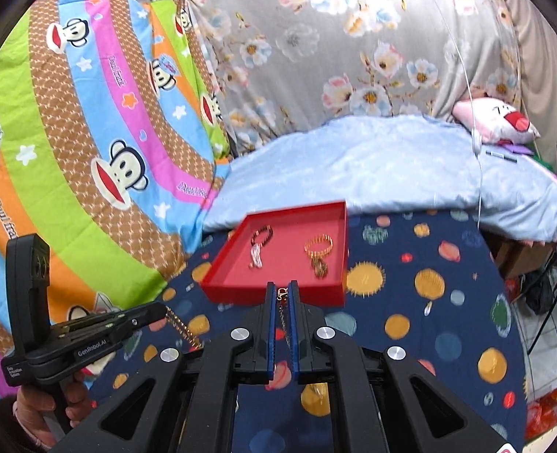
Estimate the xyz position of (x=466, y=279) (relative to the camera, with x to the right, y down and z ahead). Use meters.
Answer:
(0.292, 0.079, 0.256)

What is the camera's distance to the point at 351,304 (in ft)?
0.991

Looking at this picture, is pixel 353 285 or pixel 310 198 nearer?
pixel 353 285

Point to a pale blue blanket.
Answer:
(373,159)

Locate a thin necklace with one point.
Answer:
(284,319)

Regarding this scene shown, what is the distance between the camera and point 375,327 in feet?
0.841

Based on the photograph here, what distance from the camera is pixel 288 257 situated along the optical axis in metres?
0.439

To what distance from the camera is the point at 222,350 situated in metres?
0.067

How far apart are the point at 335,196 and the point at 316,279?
234 mm

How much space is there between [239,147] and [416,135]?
37.72 inches

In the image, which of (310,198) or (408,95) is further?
(408,95)

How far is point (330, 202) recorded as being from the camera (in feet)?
1.566

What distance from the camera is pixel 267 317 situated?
3.57 inches

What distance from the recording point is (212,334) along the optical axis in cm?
32.4

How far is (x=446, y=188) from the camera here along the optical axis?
0.421m

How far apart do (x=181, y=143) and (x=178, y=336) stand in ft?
2.368

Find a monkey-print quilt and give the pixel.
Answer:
(98, 133)

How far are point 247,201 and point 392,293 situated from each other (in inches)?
18.48

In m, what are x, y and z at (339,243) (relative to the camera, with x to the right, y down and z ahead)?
(0.117, 0.032, 0.429)

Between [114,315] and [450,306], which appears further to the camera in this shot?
[450,306]

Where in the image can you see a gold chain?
[182, 326]
